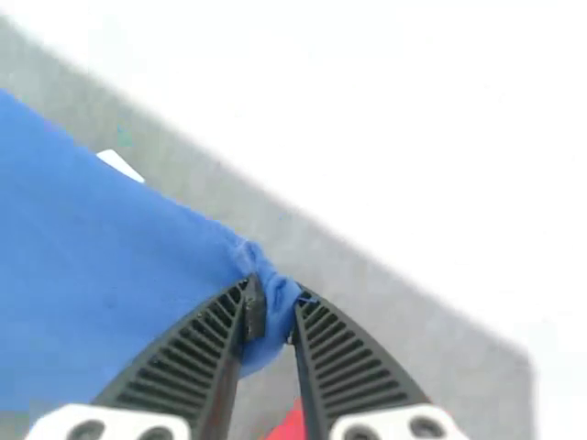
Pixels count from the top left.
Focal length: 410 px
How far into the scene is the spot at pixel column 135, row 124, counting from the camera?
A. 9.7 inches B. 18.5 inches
B. 18.5 inches
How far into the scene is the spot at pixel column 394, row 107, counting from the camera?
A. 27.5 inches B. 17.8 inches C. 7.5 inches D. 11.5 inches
B. 17.8 inches
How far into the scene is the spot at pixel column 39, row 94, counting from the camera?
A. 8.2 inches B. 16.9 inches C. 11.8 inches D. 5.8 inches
B. 16.9 inches
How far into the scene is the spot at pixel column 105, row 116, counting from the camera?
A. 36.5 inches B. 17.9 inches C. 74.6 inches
B. 17.9 inches
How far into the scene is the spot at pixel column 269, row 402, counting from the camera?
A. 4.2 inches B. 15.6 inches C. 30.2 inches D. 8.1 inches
B. 15.6 inches
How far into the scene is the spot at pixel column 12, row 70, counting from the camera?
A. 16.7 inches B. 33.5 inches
A. 16.7 inches
